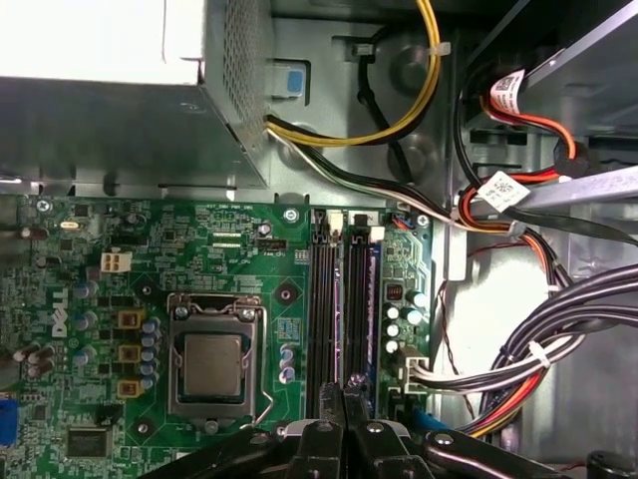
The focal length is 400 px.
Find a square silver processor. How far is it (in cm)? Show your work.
Position in the image: (213, 363)
Endpoints: (212, 333), (212, 397)
Apparent span = 397 - 333 = 64 px
True span ≈ 3.4 cm
Distance = focal length * true span / apparent span = 400 * 3.4 / 64 = 21.2 cm
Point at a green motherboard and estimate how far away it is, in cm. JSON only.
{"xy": [230, 249], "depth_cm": 21.5}
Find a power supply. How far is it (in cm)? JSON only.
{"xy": [100, 119], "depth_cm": 9.8}
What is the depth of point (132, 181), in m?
0.20
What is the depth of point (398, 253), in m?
0.22
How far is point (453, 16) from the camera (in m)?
0.21
